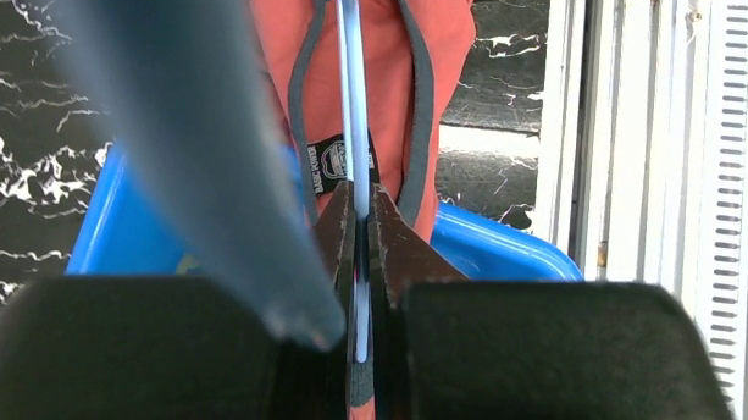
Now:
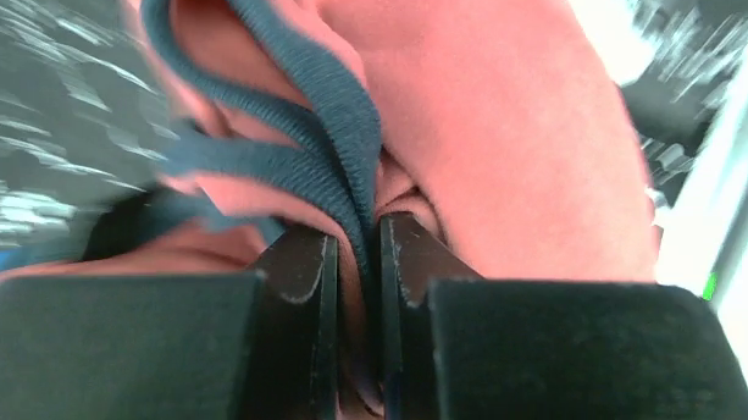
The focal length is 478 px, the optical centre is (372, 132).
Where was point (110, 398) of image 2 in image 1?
on the gripper
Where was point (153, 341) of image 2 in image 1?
on the gripper
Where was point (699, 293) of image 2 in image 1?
on the gripper
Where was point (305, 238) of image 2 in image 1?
on the gripper
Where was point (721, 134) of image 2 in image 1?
out of view
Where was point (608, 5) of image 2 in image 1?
out of view
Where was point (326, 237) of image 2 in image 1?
on the gripper
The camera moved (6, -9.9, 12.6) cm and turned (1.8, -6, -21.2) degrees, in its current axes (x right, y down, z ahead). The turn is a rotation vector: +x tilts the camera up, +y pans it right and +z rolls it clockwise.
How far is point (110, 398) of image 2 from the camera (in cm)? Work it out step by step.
Match in image 1: it moves with the camera, so can't triangulate
Estimated depth ≈ 2.9 cm
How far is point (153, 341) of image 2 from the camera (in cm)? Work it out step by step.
Match in image 1: it moves with the camera, so can't triangulate
Estimated depth ≈ 3.1 cm
